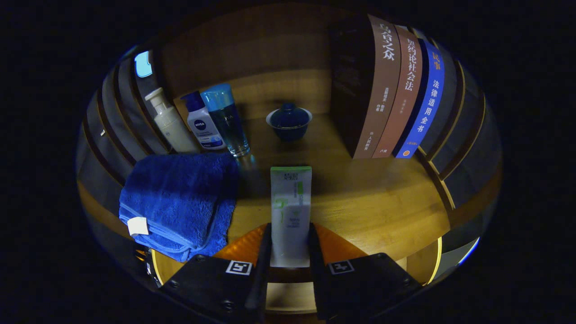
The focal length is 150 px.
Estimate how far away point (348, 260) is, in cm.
6.2
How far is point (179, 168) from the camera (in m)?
0.144
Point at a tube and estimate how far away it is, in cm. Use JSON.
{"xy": [290, 211], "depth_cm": 11.8}
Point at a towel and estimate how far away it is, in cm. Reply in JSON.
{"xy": [180, 202], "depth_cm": 11.7}
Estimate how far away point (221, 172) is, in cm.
15.5
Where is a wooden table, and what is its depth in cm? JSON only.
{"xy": [360, 202], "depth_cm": 16.8}
